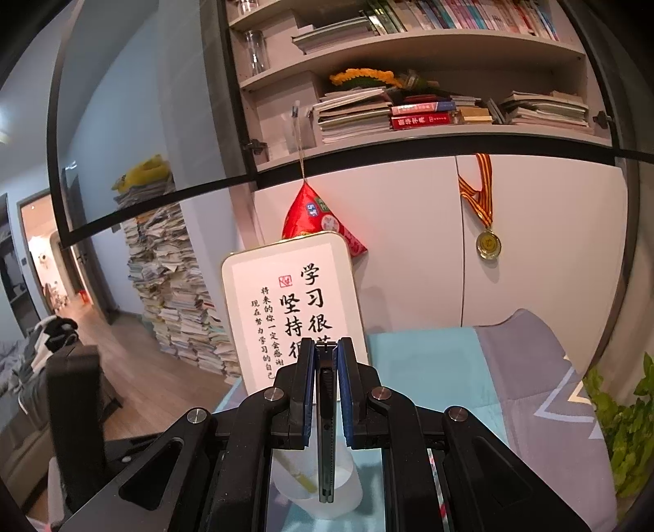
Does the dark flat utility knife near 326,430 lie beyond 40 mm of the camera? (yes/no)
Yes
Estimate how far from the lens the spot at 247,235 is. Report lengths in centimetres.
It's about 65.6 cm away.
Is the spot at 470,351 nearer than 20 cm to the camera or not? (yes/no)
No
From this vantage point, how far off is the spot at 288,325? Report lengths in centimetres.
Roughly 34.7 cm.
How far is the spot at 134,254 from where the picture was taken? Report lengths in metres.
That's 1.104 m.
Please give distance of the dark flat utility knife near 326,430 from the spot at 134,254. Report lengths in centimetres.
147.0 cm or so.
